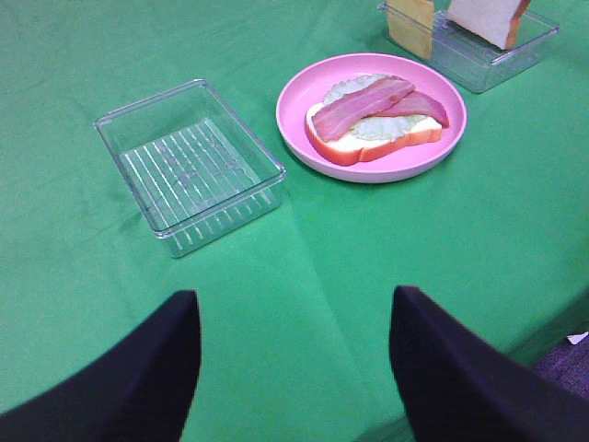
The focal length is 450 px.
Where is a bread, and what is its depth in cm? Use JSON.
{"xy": [493, 20], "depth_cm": 61.4}
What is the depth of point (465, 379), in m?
0.077
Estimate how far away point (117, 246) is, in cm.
44.3
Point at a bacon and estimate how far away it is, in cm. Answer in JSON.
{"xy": [336, 117], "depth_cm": 50.7}
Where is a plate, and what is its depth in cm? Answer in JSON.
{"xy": [307, 87], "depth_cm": 56.5}
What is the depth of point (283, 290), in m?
0.403
